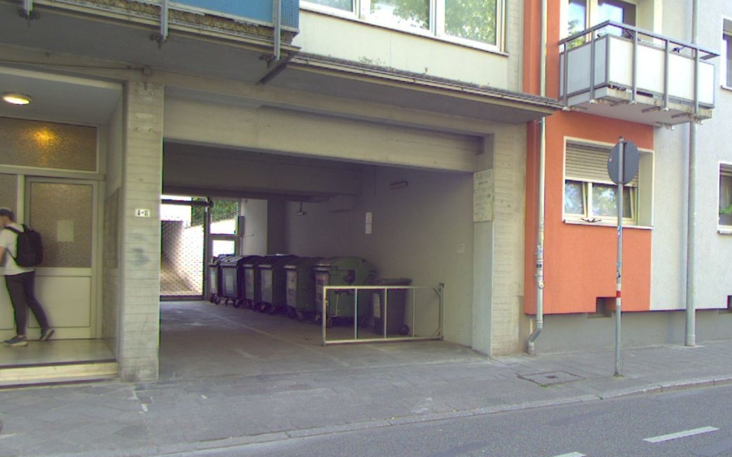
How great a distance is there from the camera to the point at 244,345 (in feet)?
32.3

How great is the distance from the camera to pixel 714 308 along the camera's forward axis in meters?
12.3

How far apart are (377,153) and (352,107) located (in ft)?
3.11

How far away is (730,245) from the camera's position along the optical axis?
40.3 ft

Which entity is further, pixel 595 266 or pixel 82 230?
pixel 595 266

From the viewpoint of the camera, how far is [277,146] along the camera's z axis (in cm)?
909

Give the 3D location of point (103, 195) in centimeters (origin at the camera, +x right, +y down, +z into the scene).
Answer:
(-386, -47, 996)

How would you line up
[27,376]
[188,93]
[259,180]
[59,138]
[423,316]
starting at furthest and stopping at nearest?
[259,180], [423,316], [59,138], [188,93], [27,376]

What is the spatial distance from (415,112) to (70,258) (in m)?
5.41

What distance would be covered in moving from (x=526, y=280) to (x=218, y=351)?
4.78 meters

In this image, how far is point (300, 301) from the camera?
14.7 m

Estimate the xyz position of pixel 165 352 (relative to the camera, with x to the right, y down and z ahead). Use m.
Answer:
(-2.74, 1.65, 9.07)

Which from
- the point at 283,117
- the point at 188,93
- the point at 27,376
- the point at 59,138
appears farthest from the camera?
the point at 59,138

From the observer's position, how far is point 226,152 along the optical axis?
44.1 ft

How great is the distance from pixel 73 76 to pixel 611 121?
26.9 feet

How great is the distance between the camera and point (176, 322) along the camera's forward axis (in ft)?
43.2

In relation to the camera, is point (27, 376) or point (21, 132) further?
point (21, 132)

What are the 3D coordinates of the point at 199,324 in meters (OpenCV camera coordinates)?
(-3.21, 1.80, 12.79)

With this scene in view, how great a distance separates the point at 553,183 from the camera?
10286 millimetres

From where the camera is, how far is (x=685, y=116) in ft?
35.3

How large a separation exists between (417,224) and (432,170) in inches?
42.8

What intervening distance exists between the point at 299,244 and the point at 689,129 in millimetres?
10479

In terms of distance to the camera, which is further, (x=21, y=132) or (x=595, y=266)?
(x=595, y=266)
